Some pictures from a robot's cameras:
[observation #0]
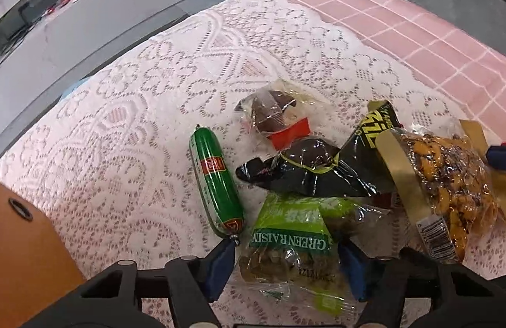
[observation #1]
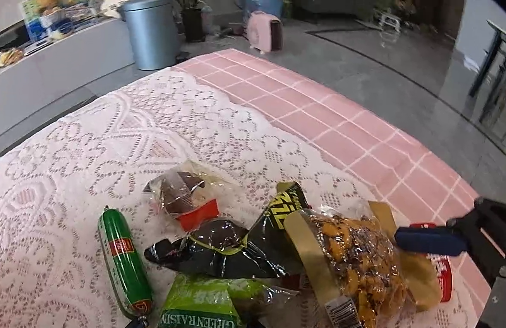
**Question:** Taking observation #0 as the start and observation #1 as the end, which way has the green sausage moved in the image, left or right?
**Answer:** Left.

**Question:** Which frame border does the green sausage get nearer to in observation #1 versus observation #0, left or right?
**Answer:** Left.

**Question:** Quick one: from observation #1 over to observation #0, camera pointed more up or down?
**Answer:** Down.

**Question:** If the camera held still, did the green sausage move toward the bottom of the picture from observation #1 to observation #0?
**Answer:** No.

